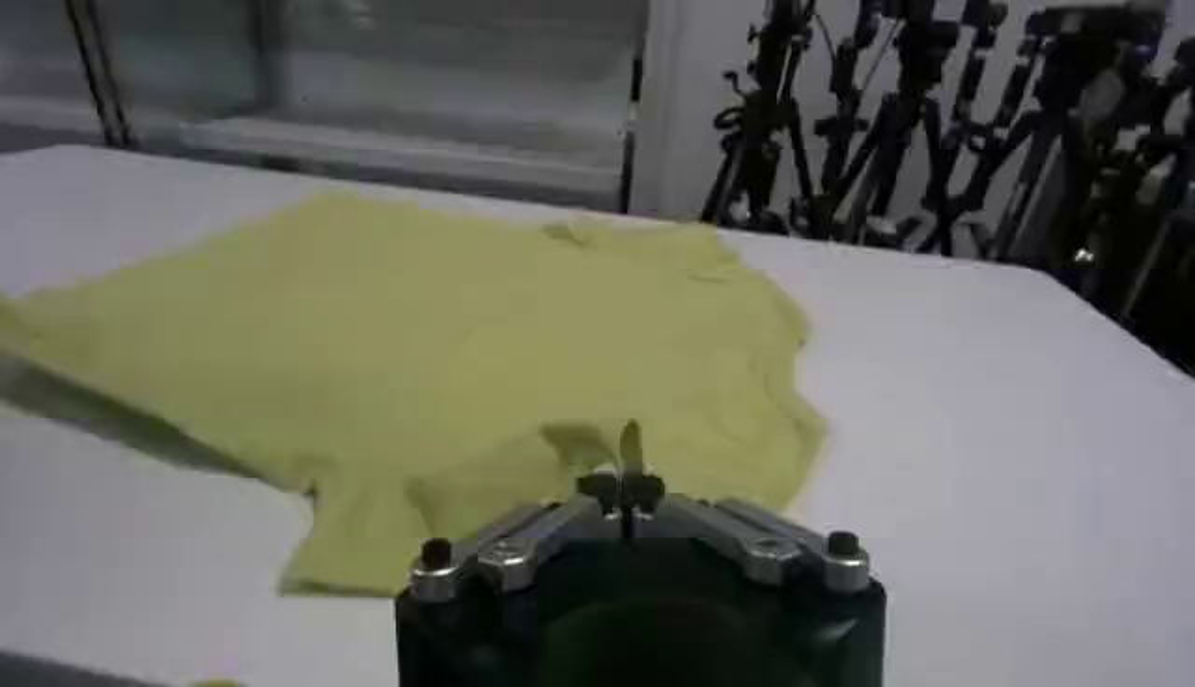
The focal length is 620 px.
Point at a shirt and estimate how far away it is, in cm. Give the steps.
Location: (449, 353)
Endpoints: (165, 436), (790, 297)
Apparent size = √((790 − 165)² + (436 − 297)²) = 640 px
Real size ≈ 44.5 cm
Depth = focal length × real size / apparent size = 620 × 44.5 / 640 = 43.1 cm
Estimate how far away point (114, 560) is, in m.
0.24
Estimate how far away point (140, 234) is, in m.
0.54
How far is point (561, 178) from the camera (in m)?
1.15
